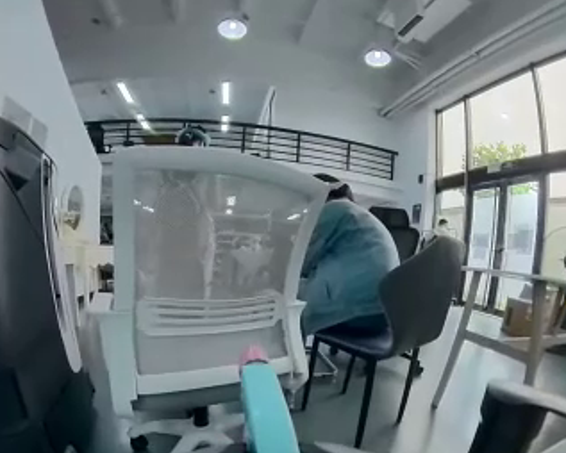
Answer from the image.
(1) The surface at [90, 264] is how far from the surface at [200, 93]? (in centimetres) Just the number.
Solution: 444.5
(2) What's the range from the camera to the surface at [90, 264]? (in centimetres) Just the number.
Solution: 265.4
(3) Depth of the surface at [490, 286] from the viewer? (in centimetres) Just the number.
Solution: 400.4
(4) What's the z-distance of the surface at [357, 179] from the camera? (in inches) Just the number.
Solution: 234.6
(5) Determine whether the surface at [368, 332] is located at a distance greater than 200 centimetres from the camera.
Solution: No
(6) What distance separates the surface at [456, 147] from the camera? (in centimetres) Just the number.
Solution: 501.1
